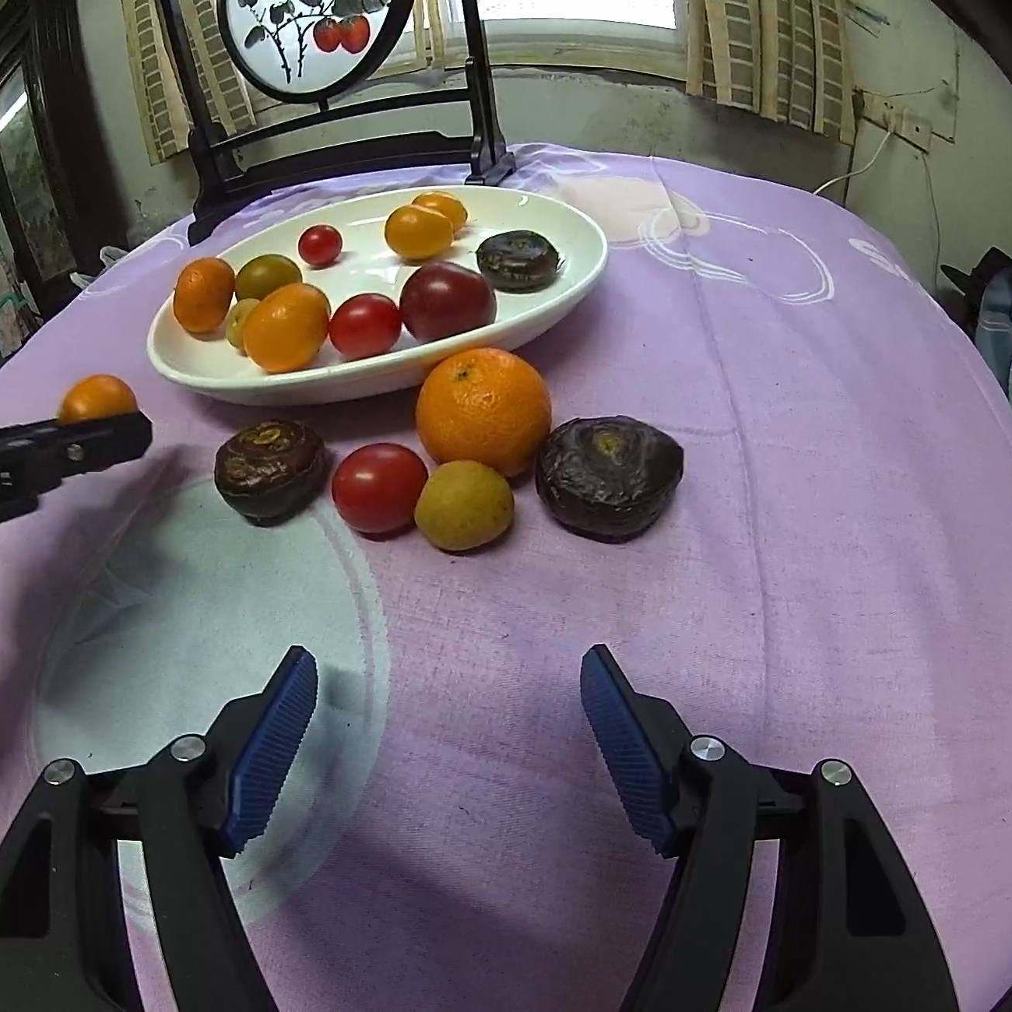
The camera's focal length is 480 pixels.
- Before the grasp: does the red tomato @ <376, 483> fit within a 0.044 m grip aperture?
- Yes.
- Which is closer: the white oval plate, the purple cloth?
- The purple cloth is closer.
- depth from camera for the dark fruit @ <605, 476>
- Roughly 0.135 m.
